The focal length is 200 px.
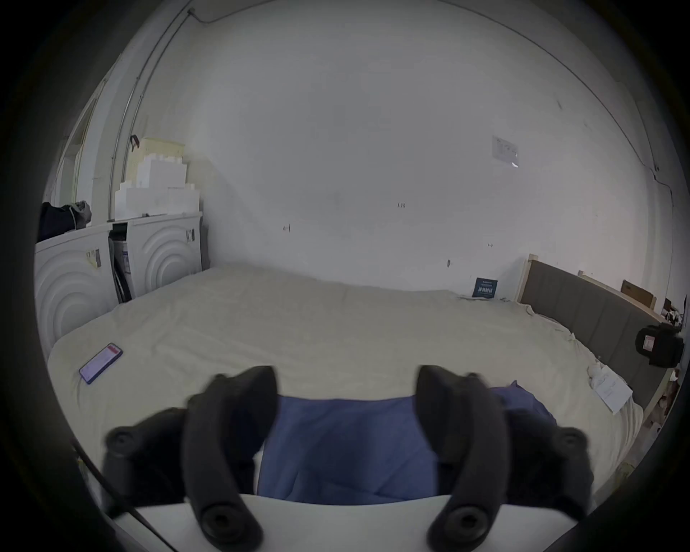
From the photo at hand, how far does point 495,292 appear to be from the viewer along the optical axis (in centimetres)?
113.0

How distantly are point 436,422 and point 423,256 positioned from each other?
115.1 cm

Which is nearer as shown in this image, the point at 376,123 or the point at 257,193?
the point at 376,123

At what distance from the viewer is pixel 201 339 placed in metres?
0.511

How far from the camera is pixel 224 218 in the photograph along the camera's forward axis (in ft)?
3.908

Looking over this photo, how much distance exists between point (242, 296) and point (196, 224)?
0.673 m

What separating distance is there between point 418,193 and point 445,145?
0.367m

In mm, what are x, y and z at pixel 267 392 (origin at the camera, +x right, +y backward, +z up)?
(-42, -93, -62)

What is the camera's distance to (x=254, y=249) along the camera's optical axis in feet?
4.006

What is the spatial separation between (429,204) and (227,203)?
4.196ft

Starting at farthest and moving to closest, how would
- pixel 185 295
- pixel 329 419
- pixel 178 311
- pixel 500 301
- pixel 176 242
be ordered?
pixel 500 301
pixel 176 242
pixel 185 295
pixel 178 311
pixel 329 419

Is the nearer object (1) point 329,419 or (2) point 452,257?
(1) point 329,419

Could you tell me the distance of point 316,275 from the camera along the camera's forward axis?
3.999 ft

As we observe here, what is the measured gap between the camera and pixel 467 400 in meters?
0.060

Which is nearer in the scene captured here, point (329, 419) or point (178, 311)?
point (329, 419)

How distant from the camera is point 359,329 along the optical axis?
0.698 m

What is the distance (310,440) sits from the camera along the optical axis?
28.3cm

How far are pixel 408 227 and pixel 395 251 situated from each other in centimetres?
16.0

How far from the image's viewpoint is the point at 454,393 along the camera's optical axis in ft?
0.221

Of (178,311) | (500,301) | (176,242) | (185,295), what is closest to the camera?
(178,311)

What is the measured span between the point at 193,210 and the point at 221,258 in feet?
1.299

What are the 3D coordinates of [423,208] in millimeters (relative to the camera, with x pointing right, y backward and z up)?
(441, -1063, 386)

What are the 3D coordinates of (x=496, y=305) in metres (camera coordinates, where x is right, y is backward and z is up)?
(0.873, -0.965, -0.165)
